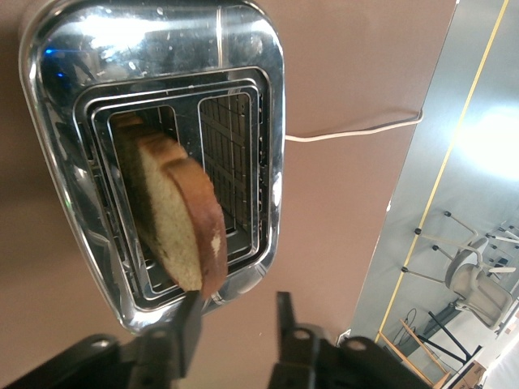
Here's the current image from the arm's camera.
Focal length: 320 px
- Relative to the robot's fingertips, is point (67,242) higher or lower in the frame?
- Higher
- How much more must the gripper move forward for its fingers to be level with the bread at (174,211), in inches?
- 0.9 in
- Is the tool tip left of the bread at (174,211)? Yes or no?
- No
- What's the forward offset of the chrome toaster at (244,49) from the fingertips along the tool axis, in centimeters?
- 4.3 cm
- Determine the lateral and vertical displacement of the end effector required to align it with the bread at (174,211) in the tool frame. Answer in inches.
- 1.5 in to the left / 1.9 in up
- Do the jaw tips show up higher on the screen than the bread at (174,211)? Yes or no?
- No
